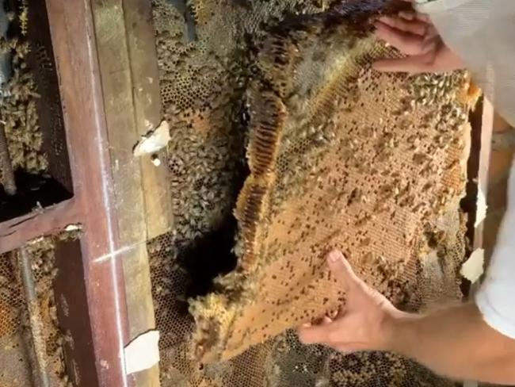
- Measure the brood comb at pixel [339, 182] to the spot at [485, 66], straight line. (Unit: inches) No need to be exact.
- Around 11 inches, point to point.
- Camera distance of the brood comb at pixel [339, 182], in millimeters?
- Roughly 1257 millimeters.
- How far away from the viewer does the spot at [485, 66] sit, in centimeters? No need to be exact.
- Roughly 103 centimeters.
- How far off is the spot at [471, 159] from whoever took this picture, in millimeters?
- The camera is 1437 millimeters from the spot at [471, 159].
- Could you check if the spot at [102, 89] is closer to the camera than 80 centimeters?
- no
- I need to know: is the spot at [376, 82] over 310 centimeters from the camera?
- no
